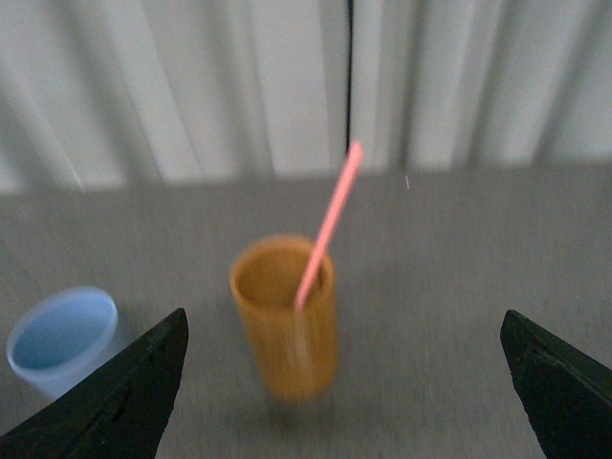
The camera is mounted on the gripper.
The sideways correction needed to align the end effector with the blue cup is 22.3 centimeters left.
The side of the gripper that the holder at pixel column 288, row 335 is on is the left.
The holder lies at roughly 27.2 centimeters from the camera.
In the tool frame, the up-or-down offset from the tool line to the holder is 12.9 centimeters down.
For pointing at the blue cup, the required shift in the wrist image is down.
The forward distance from the fingertips along the gripper's pointing direction to the blue cup is 16.4 centimeters.
